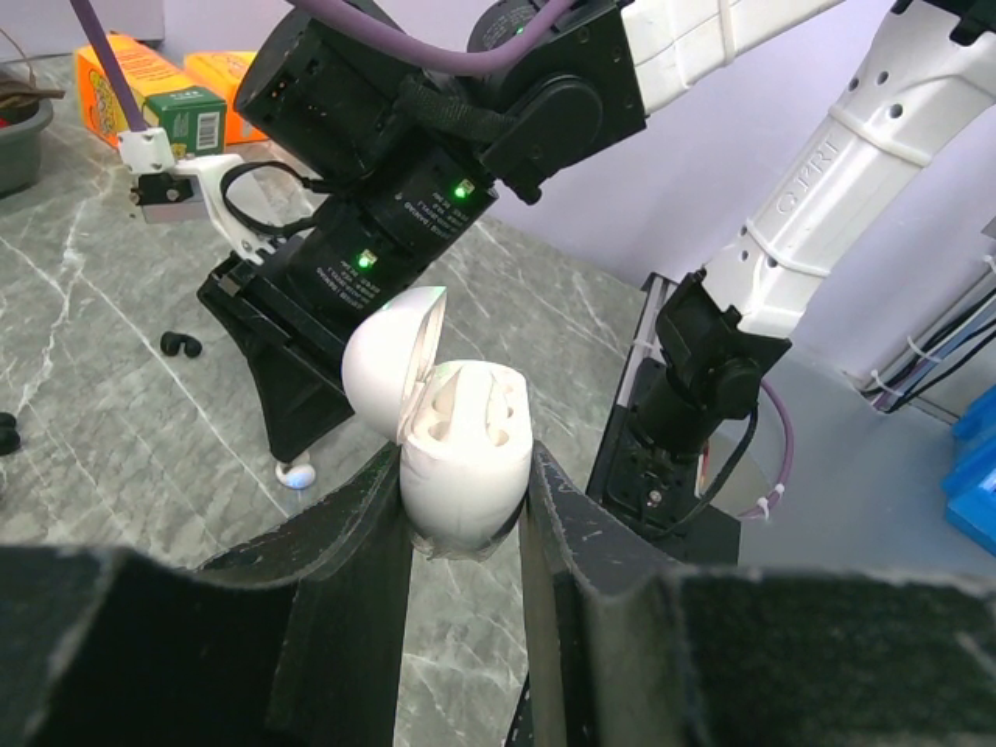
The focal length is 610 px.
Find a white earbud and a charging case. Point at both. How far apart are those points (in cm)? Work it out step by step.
White earbud: at (296, 475), depth ≈ 38.2 cm
Charging case: at (458, 413), depth ≈ 11.1 cm
Offset in the image plane ≈ 13.1 cm
Depth offset = 38.2 - 11.1 = 27.1 cm
Total distance = √(offset in the image plane² + depth offset²) = √(13.1² + 27.1²) = 30.1 cm
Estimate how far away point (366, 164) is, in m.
0.27
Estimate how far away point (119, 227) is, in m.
0.50
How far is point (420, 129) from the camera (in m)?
0.27
